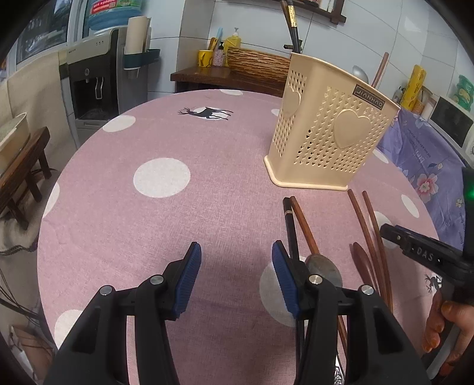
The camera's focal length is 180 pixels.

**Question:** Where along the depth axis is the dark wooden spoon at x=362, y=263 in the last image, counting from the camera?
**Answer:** Close to 0.156 m.

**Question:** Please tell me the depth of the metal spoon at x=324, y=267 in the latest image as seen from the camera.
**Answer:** Roughly 0.145 m from the viewpoint.

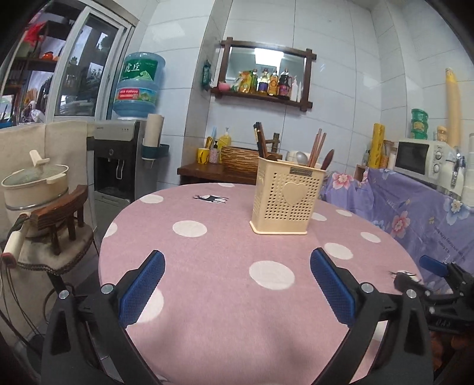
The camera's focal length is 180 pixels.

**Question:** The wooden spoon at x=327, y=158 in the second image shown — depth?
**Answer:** 0.362 m, roughly.

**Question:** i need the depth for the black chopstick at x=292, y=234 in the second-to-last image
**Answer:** I'd say 0.175 m.

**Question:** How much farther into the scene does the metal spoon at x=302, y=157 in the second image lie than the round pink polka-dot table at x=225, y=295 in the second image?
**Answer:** 0.211 m farther.

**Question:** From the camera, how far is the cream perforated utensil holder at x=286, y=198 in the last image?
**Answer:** The camera is 0.367 m from the cream perforated utensil holder at x=286, y=198 in the last image.

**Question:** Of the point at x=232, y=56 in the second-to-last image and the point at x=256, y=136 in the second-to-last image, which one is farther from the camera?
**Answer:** It's the point at x=232, y=56 in the second-to-last image.

